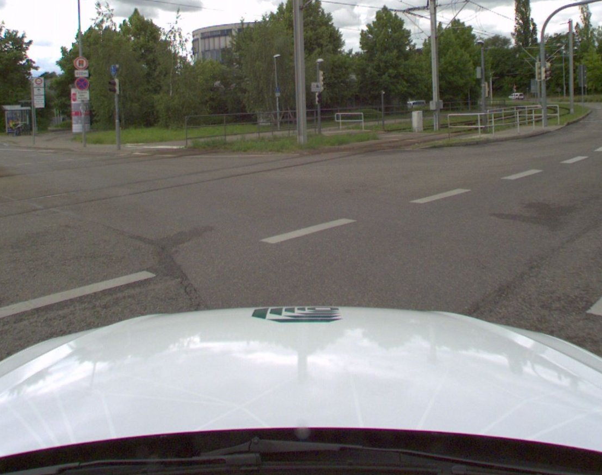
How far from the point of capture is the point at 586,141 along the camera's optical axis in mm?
17306

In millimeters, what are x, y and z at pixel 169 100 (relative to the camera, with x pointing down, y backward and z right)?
(-8875, -34228, -8846)

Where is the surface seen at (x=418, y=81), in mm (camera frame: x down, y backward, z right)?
(-15175, -51173, 11671)

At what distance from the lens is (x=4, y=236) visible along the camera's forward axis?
7109 millimetres

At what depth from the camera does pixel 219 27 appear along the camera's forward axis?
6411 cm

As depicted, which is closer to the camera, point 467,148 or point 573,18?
point 467,148

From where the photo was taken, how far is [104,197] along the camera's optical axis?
1009cm

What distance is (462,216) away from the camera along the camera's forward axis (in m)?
7.53

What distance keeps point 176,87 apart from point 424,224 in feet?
100

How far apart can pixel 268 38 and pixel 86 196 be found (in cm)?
2800

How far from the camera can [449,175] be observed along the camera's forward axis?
1099 centimetres

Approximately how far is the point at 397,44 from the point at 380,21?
9.90ft

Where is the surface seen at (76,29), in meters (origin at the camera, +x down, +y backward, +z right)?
(-23.48, -57.35, -26.18)

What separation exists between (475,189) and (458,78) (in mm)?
49663

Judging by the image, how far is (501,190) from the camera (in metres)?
9.12

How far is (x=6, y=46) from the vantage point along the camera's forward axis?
4921cm

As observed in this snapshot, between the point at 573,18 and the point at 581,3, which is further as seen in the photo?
the point at 573,18

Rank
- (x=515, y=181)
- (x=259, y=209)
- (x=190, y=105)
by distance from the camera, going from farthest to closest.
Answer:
(x=190, y=105), (x=515, y=181), (x=259, y=209)

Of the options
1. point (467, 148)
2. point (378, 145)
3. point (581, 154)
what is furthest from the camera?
point (378, 145)

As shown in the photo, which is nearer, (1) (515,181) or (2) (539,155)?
(1) (515,181)

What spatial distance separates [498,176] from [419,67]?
141ft

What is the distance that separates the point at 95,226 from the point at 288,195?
3.30 metres

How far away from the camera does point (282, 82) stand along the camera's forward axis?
35624mm
